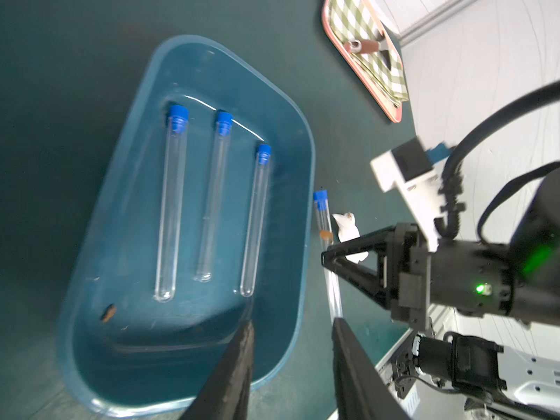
Distance between the blue tub located at (117, 254) and the spot at pixel (282, 100) please
I need it in cm.

19.2

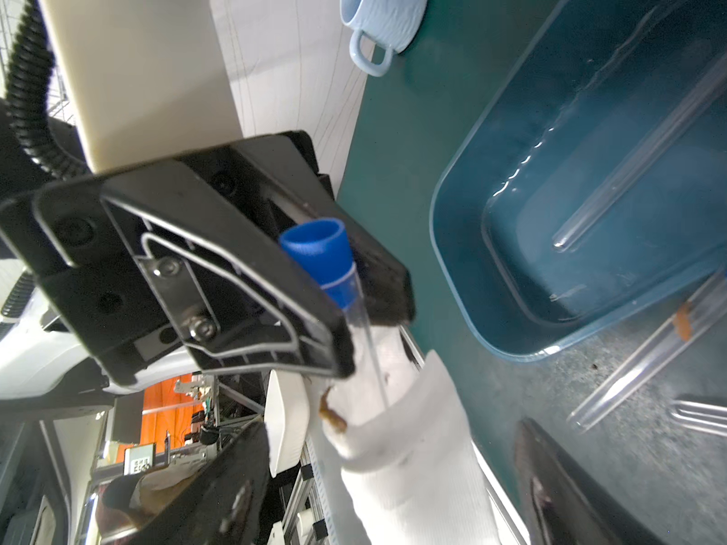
Distance between the spot at pixel (94, 246) and the blue tray located at (458, 198) please
I need it in cm.

25.2

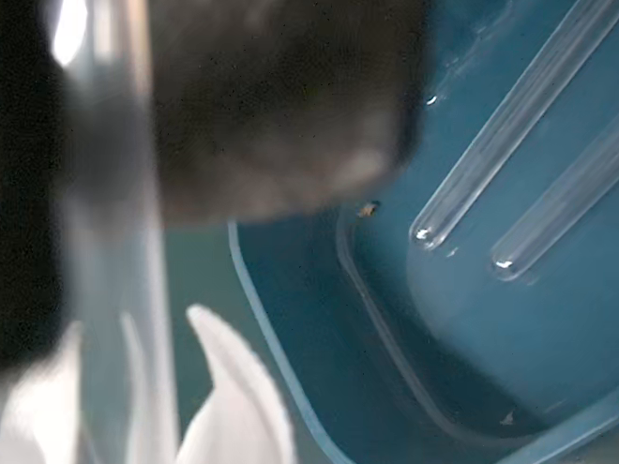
Distance between the spot at pixel (362, 247) and the spot at pixel (514, 194) please
I need it in cm.

6.4

